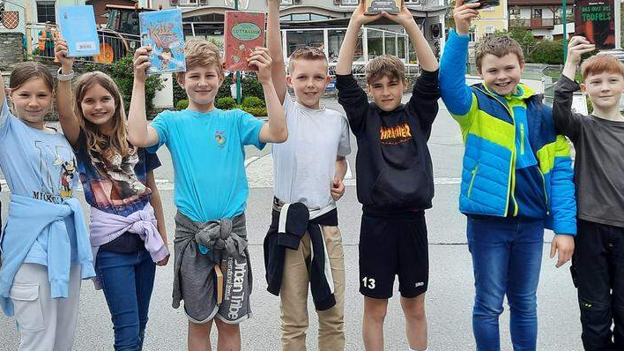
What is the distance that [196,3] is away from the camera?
35.0 m

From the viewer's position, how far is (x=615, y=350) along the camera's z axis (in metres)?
3.95

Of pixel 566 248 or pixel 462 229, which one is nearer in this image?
pixel 566 248

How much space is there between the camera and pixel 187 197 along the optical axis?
11.9 ft

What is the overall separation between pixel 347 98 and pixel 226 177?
0.82 m

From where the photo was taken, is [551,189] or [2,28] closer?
[551,189]

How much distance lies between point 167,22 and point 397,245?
173 cm

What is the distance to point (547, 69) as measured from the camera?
17202 mm

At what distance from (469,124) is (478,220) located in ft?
1.74

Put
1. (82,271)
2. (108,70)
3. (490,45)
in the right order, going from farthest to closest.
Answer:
1. (108,70)
2. (490,45)
3. (82,271)

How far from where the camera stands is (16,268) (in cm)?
329

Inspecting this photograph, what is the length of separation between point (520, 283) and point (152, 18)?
2.46 meters

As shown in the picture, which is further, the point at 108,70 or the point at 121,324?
the point at 108,70

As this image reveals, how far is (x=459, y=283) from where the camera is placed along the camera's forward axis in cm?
614

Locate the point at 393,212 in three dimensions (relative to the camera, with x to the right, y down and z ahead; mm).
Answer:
(422, 193, 3796)

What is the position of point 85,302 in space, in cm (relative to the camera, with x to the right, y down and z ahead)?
(-179, 101, 546)

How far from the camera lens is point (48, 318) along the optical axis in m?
3.38

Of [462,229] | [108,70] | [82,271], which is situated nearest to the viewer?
[82,271]

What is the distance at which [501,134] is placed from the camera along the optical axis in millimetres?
3931

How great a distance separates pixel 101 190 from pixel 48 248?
0.41 m

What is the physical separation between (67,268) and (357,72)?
27.0m

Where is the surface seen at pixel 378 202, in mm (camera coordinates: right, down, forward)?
(342, 137, 3765)

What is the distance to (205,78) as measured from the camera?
12.0 ft
